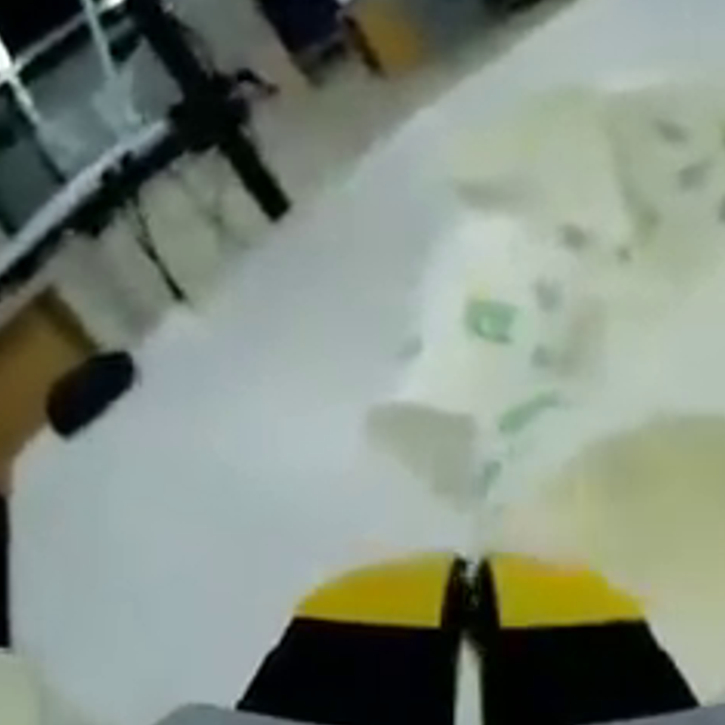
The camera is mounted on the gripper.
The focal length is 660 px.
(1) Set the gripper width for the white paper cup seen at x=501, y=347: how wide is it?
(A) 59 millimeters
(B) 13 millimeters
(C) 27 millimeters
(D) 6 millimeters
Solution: A
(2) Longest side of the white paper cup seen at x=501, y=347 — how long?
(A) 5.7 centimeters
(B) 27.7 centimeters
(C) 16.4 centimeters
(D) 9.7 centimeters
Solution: D
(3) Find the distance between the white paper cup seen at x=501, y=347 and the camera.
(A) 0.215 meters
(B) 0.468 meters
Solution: A
